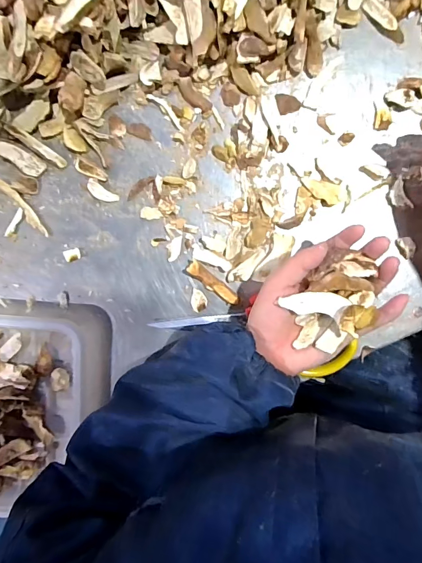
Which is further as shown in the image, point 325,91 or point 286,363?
point 325,91

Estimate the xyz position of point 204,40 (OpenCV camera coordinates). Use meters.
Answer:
(-0.005, -0.209, 0.329)

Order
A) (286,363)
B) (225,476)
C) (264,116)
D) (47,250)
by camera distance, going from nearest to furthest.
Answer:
(225,476), (286,363), (264,116), (47,250)

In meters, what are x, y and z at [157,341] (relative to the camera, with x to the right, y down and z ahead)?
(-0.055, 0.062, 0.389)

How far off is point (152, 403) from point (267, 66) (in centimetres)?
32.5

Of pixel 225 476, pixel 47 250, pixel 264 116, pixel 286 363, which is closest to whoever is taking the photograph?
pixel 225 476

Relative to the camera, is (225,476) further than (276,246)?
No

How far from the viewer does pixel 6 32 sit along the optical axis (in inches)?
11.94

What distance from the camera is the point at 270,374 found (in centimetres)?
30.1

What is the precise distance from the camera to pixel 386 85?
357 mm

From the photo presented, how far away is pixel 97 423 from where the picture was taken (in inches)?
13.25

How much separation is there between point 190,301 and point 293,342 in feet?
0.38

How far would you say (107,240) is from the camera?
1.246 ft

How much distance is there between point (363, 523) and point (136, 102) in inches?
14.85

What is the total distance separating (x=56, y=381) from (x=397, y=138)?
0.41 m

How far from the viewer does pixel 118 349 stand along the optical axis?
391 mm

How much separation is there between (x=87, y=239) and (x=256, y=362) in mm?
208

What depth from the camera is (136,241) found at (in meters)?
0.38

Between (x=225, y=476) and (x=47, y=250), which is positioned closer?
(x=225, y=476)

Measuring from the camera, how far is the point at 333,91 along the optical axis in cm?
35.9

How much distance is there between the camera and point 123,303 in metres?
0.38

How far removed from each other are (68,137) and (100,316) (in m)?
0.18

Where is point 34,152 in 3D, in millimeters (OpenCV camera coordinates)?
(-171, -124, 365)
